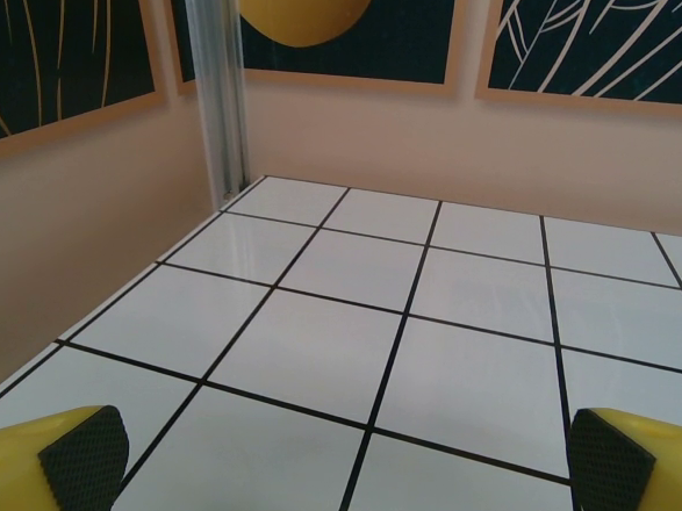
The photo places the surface at 681,33 at a depth of 37.5 cm.
From the look of it, the metal post at 221,91 is 48.1 cm from the camera.
The photo places the surface at 155,494 at a depth of 20.5 cm.
The depth at the surface at 277,126 is 51.6 cm.
Along the depth axis, the surface at 504,379 lies beyond the surface at 4,445 by 19.6 cm.
